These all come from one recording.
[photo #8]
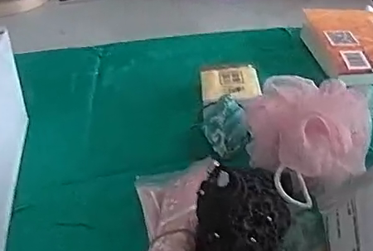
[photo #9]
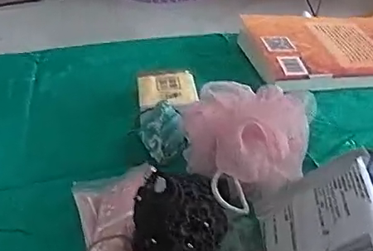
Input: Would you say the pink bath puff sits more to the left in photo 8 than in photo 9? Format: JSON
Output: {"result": "no"}
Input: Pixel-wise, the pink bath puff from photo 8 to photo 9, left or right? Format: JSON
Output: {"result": "left"}
